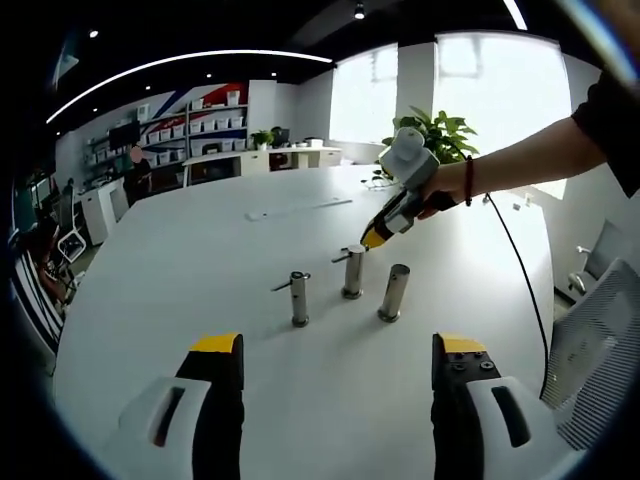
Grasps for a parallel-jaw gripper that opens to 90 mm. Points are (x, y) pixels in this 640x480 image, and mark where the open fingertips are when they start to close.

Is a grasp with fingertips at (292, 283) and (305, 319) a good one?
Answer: Yes

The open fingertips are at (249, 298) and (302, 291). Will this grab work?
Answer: No

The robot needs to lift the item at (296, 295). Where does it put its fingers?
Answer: [[284, 316], [308, 284]]

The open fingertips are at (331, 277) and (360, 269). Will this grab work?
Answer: No

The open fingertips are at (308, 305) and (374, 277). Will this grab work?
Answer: No

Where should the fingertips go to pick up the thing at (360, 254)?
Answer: [[328, 262], [380, 280]]

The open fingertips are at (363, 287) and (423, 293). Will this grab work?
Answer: Yes

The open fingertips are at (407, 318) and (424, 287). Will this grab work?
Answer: No

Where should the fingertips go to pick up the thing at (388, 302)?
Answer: [[373, 283], [416, 302]]

